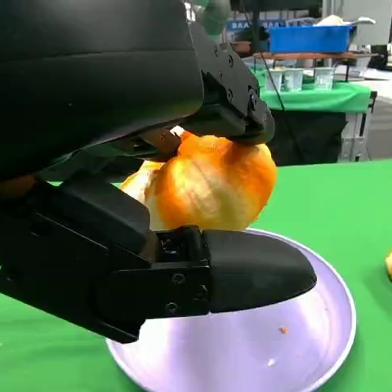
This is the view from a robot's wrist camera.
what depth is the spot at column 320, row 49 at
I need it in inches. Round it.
37 inches.
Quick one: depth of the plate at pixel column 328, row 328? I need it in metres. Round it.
0.24 metres.
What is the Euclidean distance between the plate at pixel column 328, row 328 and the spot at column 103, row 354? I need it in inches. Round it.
7 inches.
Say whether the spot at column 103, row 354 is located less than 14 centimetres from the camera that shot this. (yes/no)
No.
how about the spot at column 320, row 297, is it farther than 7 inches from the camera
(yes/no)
Yes.
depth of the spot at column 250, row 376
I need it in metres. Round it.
0.22 metres.
